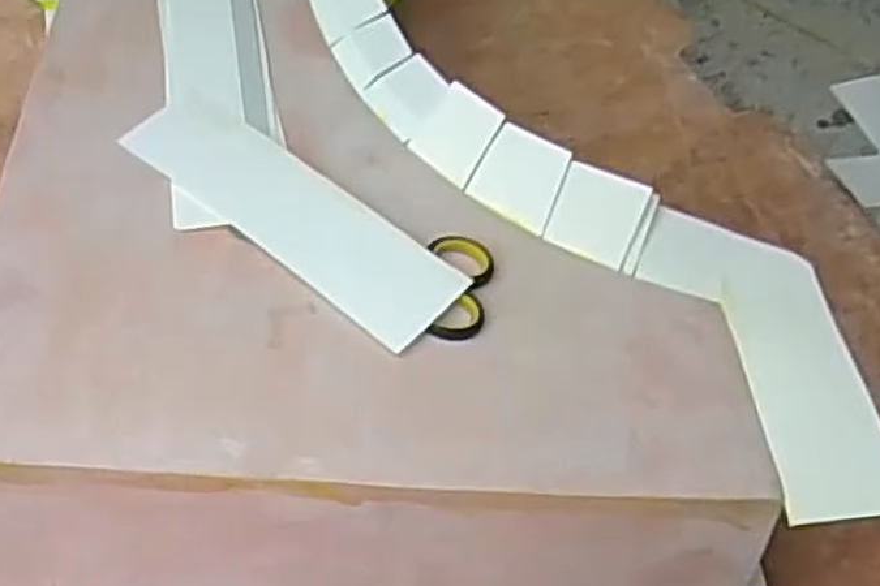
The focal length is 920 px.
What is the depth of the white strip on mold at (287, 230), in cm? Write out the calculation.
Edges: (151, 117), (436, 320)
Real size ~ 19.0 cm
Apparent size = sqrt((436 - 151)**2 + (320 - 117)**2) = 350 px
Depth = focal length * real size / apparent size = 920 * 19.0 / 350 = 49.9 cm
